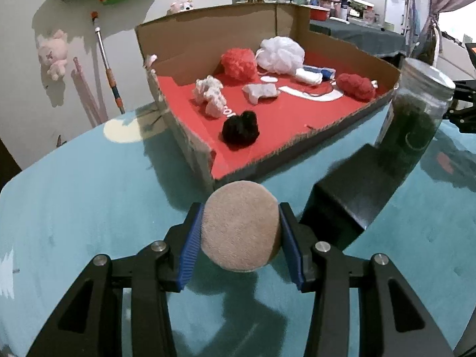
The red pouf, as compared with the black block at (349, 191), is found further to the left in the image.
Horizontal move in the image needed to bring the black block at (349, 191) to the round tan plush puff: left.
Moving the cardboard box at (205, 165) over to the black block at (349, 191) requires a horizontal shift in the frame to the right.
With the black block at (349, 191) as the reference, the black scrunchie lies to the left in the picture.
